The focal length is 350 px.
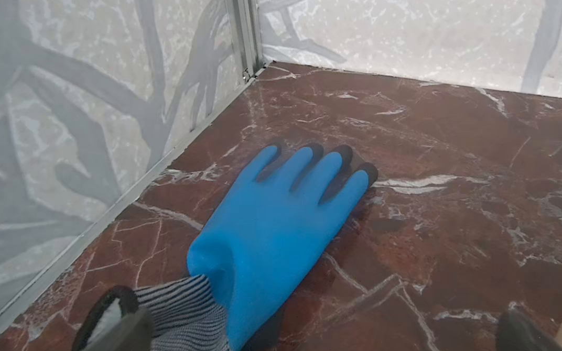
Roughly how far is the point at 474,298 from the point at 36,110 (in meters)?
0.349

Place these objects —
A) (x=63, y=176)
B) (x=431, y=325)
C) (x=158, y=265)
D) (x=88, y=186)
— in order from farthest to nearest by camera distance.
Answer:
(x=88, y=186), (x=63, y=176), (x=158, y=265), (x=431, y=325)

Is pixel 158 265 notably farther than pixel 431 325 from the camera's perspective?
Yes

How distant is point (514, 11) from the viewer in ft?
1.205

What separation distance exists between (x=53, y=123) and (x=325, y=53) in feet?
1.110

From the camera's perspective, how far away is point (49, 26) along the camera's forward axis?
0.293 m

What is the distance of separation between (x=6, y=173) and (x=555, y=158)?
45.9 cm

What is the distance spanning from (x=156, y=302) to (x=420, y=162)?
0.237 meters

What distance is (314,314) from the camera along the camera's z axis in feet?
0.742

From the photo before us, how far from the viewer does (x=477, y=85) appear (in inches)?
17.00

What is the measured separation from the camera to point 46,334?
24.0 cm

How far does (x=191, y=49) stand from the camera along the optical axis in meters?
0.442

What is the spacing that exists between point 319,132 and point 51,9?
248 mm

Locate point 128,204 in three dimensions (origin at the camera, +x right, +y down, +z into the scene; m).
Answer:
(-0.125, 0.020, 0.316)

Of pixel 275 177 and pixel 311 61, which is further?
pixel 311 61

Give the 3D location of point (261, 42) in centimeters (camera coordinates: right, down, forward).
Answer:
(-2.9, -19.1, 52.6)

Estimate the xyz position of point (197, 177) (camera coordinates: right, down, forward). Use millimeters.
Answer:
(-73, 0, 330)

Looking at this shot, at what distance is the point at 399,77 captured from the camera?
0.428 m

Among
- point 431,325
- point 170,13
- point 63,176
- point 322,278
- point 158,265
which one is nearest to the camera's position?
point 431,325

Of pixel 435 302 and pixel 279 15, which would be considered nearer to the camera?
pixel 435 302

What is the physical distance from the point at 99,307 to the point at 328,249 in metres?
0.143

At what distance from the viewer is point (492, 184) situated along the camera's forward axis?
11.20 inches

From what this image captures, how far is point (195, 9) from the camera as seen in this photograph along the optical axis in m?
0.432
